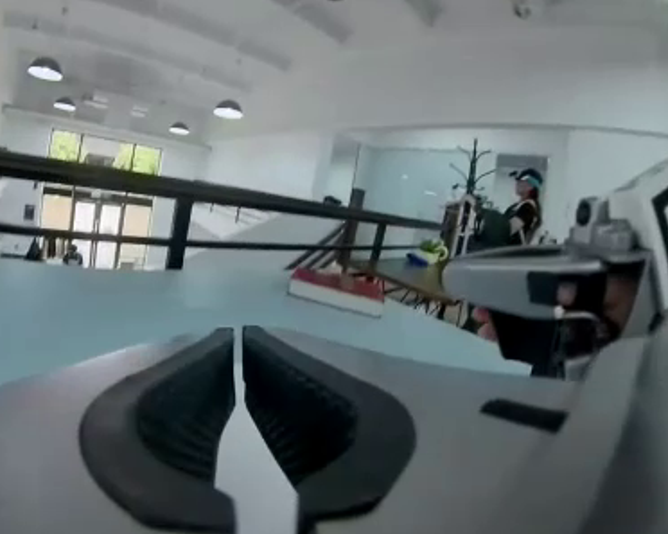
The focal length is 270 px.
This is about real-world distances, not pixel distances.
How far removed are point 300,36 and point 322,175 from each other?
8.412 ft

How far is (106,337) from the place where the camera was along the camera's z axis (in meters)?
0.363

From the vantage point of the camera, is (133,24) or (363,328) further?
(133,24)

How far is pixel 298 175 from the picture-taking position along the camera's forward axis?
4.973 meters

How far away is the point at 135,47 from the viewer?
10.132 ft

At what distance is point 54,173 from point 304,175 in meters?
4.679

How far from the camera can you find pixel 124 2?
6.387ft

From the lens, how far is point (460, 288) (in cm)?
19.5

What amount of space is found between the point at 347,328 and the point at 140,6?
5.133 meters

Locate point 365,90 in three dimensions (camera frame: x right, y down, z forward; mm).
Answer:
(669, -2758, 3916)

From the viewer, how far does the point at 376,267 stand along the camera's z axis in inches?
65.27

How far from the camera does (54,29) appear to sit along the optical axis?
1.774 meters

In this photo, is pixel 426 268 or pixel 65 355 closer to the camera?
pixel 65 355

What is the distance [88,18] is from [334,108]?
15.739ft

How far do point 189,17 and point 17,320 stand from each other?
17.080 ft

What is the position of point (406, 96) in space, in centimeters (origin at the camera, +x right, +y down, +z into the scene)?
(119.7, -236.0, 355.9)

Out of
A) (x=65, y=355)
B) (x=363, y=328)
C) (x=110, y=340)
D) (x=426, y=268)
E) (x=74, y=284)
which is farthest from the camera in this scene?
(x=426, y=268)

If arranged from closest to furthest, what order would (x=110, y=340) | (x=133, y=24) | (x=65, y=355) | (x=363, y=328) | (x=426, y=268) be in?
(x=65, y=355) → (x=110, y=340) → (x=363, y=328) → (x=426, y=268) → (x=133, y=24)

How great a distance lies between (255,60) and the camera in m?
4.181

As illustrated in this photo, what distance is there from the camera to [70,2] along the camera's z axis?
58.63 inches

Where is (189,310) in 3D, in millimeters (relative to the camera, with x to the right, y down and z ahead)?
(-317, 111, 562)

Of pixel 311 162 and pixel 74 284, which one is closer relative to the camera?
pixel 74 284

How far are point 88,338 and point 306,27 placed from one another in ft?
16.519
